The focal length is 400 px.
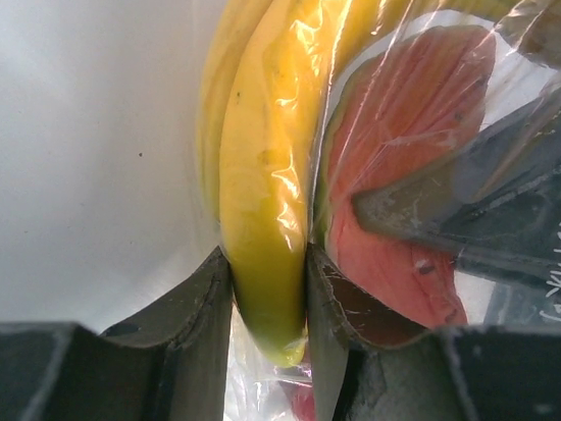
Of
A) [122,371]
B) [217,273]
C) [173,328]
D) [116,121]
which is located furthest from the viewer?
[116,121]

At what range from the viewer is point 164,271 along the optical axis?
14.9cm

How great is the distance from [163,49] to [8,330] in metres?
0.135

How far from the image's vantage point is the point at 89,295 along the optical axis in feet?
0.436

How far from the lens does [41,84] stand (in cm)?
12.2

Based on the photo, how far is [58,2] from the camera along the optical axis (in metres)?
0.124

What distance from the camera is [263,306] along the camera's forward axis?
12.9cm

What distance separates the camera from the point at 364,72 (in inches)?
6.12

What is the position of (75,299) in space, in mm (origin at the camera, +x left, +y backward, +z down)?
(68, -130, 29)

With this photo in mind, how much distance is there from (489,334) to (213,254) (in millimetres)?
103

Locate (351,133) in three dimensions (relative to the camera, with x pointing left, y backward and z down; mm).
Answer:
(-27, -154, -30)

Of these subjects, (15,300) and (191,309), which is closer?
(191,309)

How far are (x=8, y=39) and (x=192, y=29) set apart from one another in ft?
0.209

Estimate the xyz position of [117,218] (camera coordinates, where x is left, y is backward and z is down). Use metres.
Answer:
(0.057, -0.138, 0.003)

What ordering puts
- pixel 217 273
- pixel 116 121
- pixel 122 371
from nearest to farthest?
pixel 122 371 < pixel 217 273 < pixel 116 121

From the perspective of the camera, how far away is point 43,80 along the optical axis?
0.122 metres

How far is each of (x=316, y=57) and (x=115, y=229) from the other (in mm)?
89

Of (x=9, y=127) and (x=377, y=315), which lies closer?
(x=377, y=315)

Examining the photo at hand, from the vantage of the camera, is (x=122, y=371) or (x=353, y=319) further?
(x=353, y=319)

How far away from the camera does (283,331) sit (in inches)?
5.29

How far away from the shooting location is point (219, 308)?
9.8 cm

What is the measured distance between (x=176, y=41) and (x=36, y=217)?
0.082 meters

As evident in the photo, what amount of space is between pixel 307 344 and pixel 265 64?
3.73 inches
